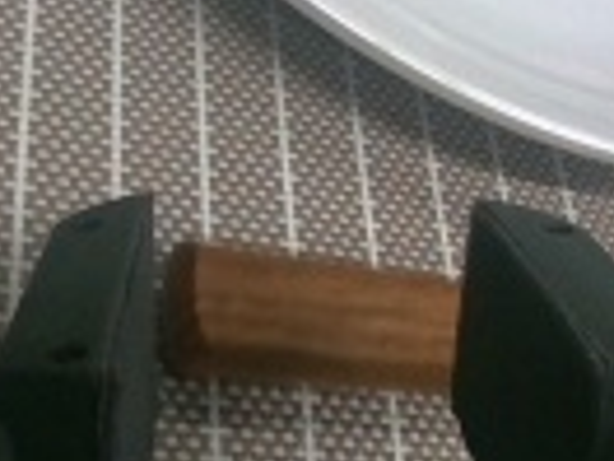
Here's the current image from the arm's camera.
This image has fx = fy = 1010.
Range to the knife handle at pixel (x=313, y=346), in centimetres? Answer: Somewhere near 12.2 cm.
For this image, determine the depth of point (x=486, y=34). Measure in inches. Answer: Its depth is about 6.8 in.
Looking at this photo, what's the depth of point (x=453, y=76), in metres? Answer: I'd say 0.146 m.
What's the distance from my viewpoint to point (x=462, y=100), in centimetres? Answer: Looks like 14.5 cm.
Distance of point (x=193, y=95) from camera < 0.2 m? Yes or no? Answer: Yes.
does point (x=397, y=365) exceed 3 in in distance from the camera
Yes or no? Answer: Yes.
